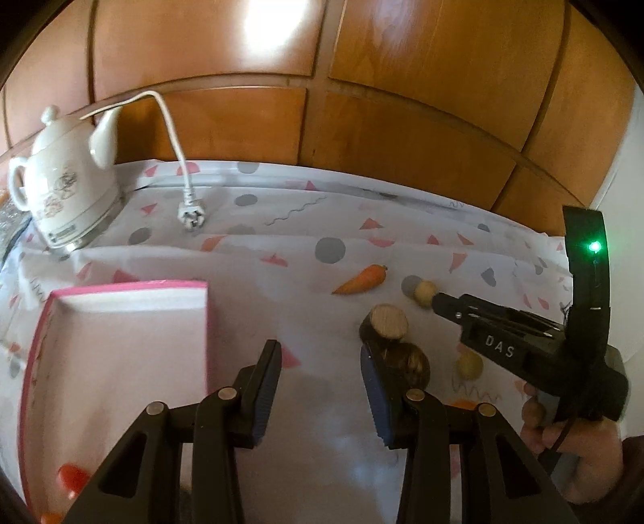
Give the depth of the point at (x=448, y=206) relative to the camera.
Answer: It's 36.1 cm away.
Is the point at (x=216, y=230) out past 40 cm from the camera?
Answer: No.
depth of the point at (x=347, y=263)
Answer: Close to 24.6 cm.
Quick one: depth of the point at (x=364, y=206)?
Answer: About 31.5 cm from the camera.
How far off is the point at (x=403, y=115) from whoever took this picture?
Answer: Looks like 27.8 cm.
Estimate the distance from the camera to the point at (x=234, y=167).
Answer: Estimated at 29.2 cm.
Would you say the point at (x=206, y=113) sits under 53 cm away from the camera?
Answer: Yes.
